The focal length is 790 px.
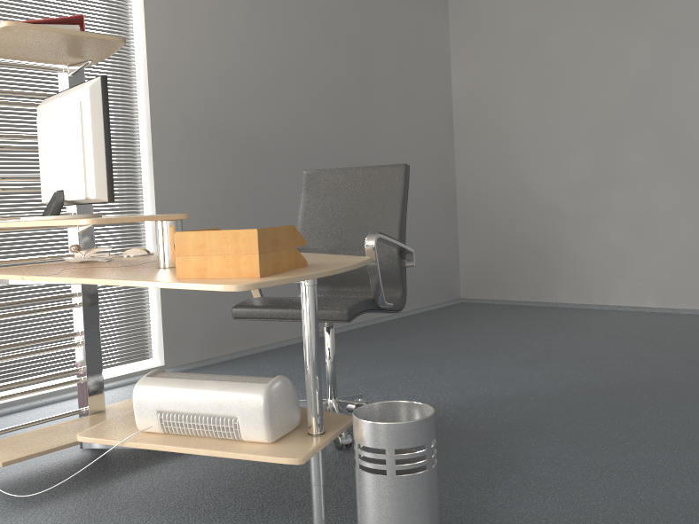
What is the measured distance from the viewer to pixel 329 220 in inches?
130

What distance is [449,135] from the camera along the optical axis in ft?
21.5

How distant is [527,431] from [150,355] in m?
2.23

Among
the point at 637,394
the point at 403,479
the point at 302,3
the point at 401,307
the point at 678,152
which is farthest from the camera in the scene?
the point at 678,152

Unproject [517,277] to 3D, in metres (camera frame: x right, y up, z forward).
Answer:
(1.36, -0.12, 6.36)

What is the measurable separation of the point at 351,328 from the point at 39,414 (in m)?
2.42

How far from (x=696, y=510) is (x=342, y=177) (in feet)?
5.99

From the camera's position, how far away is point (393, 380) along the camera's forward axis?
12.9ft

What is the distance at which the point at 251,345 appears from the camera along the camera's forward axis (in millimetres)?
4842

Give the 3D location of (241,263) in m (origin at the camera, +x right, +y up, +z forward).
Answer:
(-0.26, 0.00, 1.88)

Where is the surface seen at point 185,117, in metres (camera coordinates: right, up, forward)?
(-0.93, 0.82, 4.42)

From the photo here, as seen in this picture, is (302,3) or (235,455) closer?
(235,455)

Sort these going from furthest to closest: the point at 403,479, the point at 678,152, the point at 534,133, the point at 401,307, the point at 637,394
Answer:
the point at 534,133 → the point at 678,152 → the point at 637,394 → the point at 401,307 → the point at 403,479

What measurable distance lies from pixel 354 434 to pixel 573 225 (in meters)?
4.44

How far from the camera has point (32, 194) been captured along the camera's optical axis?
3.80 metres

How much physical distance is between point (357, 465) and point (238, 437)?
1.11ft

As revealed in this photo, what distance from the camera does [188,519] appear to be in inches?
91.3

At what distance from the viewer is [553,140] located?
6055 mm

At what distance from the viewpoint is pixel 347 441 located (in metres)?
2.88

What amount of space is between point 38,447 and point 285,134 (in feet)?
9.43

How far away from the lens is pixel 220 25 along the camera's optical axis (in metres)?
4.61

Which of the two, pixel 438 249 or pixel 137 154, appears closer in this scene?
pixel 137 154

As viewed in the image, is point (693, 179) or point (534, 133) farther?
point (534, 133)
